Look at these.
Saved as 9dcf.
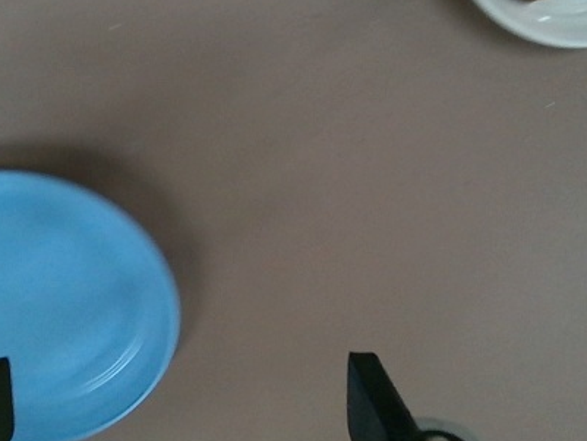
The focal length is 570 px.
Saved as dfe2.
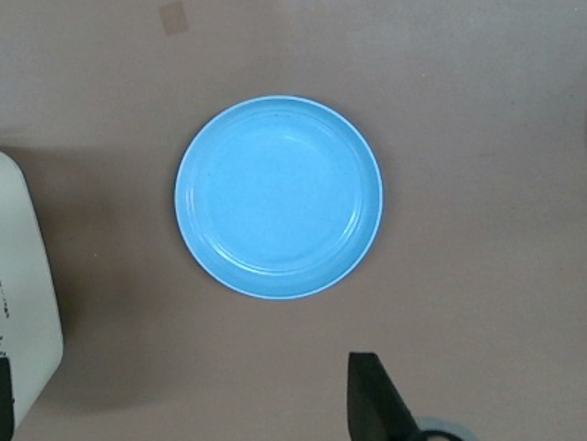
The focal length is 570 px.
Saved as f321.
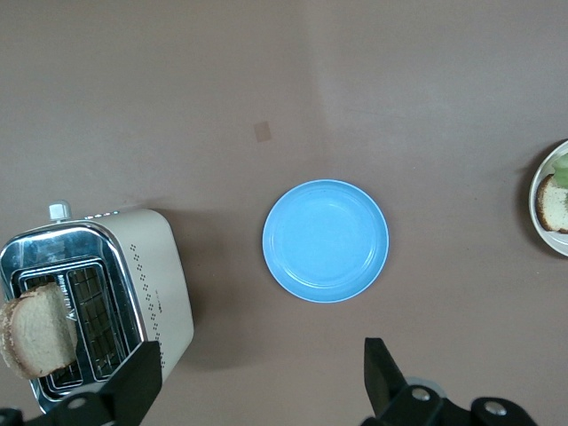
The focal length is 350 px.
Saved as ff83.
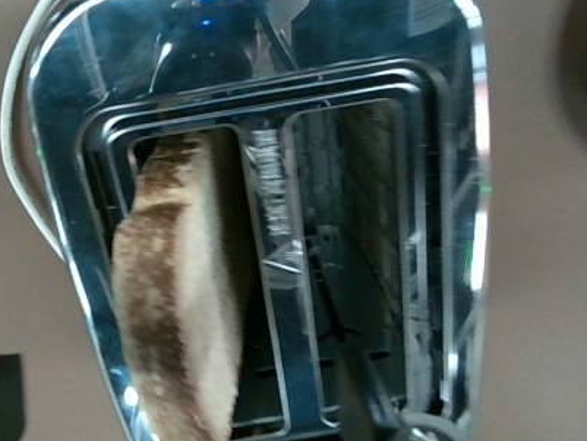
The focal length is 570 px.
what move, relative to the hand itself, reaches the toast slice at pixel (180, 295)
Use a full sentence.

Your fingertips get to the toast slice at pixel (180, 295) if you move the hand 0.1 cm left, 2.1 cm up and 0.1 cm forward.

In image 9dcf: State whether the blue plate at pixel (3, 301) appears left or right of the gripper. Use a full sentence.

Compared with the jaws, the blue plate at pixel (3, 301) is off to the left.

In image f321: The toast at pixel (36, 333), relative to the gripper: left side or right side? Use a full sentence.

Aligning the TCP with the toast at pixel (36, 333) requires a shift to the left.

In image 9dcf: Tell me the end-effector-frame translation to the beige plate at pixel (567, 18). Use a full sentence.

In the tool frame, the beige plate at pixel (567, 18) is offset from the fingertips by 20.9 cm right, 12.5 cm up and 16.9 cm forward.

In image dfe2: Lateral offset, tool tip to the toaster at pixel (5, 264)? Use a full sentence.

The sideways correction needed to align the end effector with the toaster at pixel (5, 264) is 17.1 cm left.

